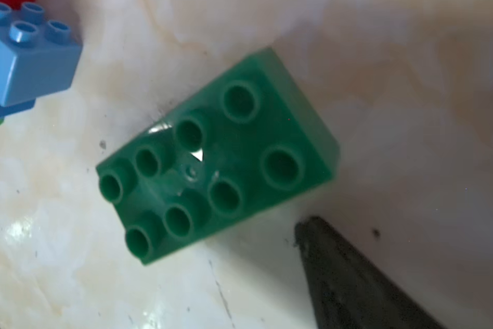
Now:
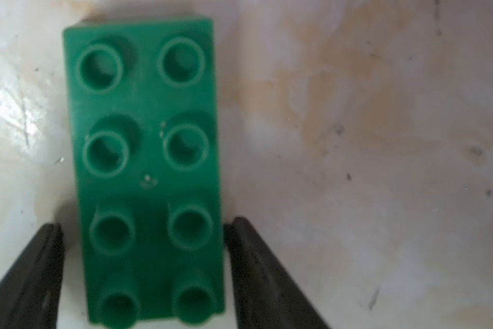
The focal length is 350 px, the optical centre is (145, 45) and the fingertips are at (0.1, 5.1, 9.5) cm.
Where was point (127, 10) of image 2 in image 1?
[220, 36]
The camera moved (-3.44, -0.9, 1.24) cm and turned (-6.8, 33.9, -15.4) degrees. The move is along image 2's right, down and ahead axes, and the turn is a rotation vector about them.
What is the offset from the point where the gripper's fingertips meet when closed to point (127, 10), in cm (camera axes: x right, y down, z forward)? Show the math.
In image 1: (220, 36)
Lens distortion: small
Corrected for the turn = (220, 36) rotated by (6.8, -33.9, 15.4) degrees = (13, -16)
Parallax in x = 13 - 127 = -114 px
Pixels from centre = 13 - 145 = -132 px
Depth = (focal length * move right - pixels from centre * move ahead) / parallax = (350 * (-3.44) - (-132) * 1.24) / (-114) = (-1204 - (-163.68)) / (-114) = -1040.32 / (-114) = 9.1 cm
Right of the camera = (x - centre x) * depth / focal length = (127 - 145) * 9.1 / 350 = -0.5 cm
Down from the camera = (y - centre y) * depth / focal length = (10 - 45) * 9.1 / 350 = -0.9 cm
Offset = (right, down, depth) - fingertips = (-0.5, -0.9, 9.1) - (0.1, 5.1, 9.5) = (-0.6, -6.0, -0.4) cm
Would closing now pinch that exact spot? no
